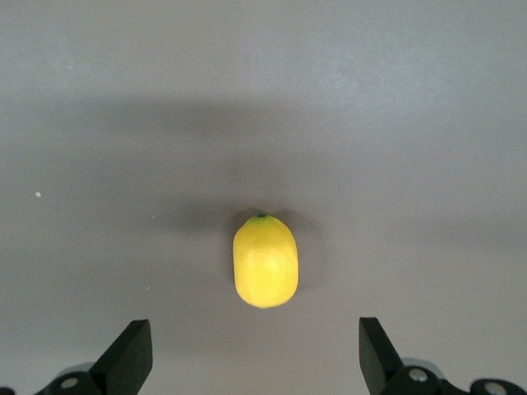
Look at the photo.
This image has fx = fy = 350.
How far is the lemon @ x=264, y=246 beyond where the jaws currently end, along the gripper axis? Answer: 0.14 metres in the pointing direction.
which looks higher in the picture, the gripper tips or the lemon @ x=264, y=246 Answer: The lemon @ x=264, y=246 is higher in the picture.
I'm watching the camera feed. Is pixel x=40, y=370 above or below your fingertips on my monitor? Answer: Pixel x=40, y=370 appears below the fingertips in the camera image.
